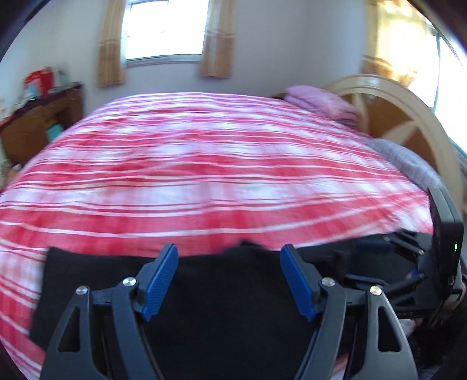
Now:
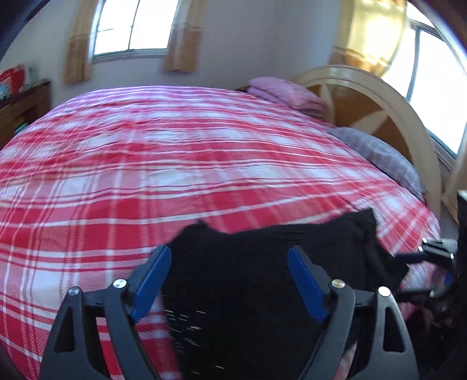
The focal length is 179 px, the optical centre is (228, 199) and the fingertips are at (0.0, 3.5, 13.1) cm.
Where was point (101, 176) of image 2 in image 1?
[199, 187]
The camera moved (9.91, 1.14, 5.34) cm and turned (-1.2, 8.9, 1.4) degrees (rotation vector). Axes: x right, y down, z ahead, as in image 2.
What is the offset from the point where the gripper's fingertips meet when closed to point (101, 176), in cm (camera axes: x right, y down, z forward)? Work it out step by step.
Same point in image 1: (199, 187)
Lens distortion: too large to triangulate
Estimated depth ≈ 22.4 cm
Right of the camera ≈ -19.6 cm
Down from the camera ≈ -3.5 cm
From the fingertips = (right, down, depth) - fingertips = (-19.6, -3.5, 22.4) - (0.0, 3.5, 13.1) = (-19.6, -7.0, 9.3) cm
If I closed now, would that point be between the fingertips? no
